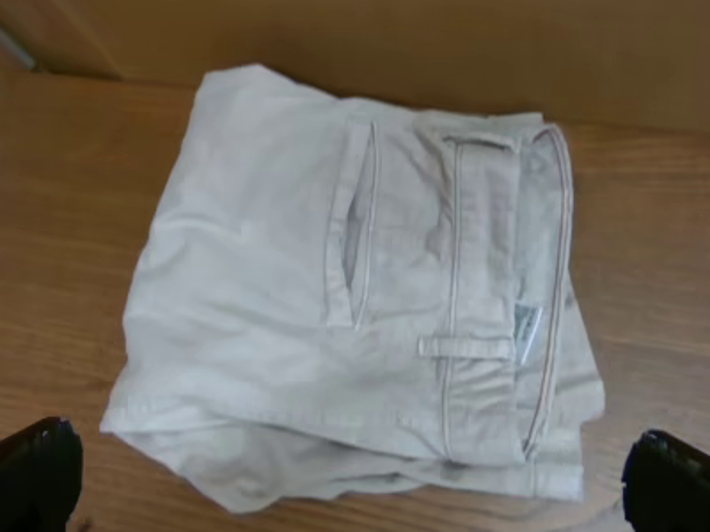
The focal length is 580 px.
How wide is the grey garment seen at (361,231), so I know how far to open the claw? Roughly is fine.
0.29m
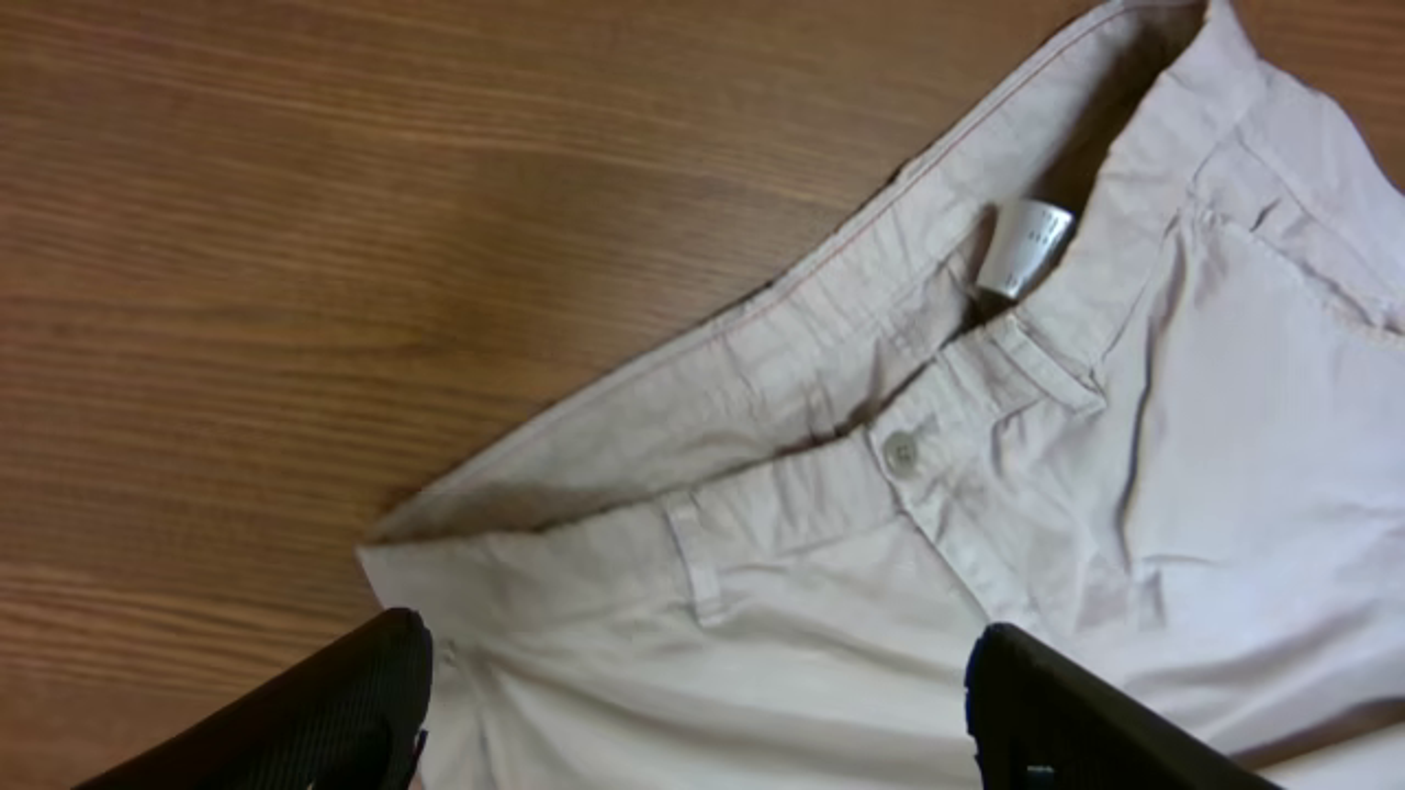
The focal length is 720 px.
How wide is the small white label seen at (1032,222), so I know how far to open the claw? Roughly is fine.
0.03m
